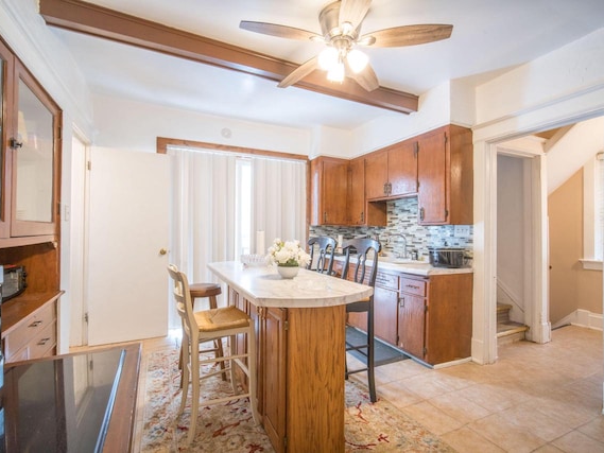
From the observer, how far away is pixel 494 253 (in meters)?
2.89

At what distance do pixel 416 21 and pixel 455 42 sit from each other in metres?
0.44

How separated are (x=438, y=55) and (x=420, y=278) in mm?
1913

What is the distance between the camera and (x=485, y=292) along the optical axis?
2.86 meters

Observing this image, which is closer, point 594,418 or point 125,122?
point 594,418

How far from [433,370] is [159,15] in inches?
139

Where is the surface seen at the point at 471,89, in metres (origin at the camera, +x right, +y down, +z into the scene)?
(1.69, -1.36, 3.00)

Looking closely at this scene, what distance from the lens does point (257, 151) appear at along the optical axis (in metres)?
4.10

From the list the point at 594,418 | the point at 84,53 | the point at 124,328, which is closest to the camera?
the point at 594,418

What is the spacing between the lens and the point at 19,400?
2.74 ft

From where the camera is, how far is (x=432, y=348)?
2746 millimetres

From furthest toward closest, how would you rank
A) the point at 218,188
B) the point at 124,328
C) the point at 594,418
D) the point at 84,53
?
the point at 218,188
the point at 124,328
the point at 84,53
the point at 594,418

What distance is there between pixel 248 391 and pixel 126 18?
2.65 m

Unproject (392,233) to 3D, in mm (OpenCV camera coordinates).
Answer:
(1240, 102, 4145)

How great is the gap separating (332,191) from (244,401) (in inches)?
114

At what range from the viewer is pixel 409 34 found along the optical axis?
5.72 feet

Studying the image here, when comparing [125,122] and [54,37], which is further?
[125,122]

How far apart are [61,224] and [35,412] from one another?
1.80 meters

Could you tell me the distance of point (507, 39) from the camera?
2.28m

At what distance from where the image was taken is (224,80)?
9.45ft

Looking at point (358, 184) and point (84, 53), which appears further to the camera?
point (358, 184)

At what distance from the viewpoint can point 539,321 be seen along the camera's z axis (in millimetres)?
3402

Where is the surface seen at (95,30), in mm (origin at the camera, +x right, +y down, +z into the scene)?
(-1368, -1297, 1963)
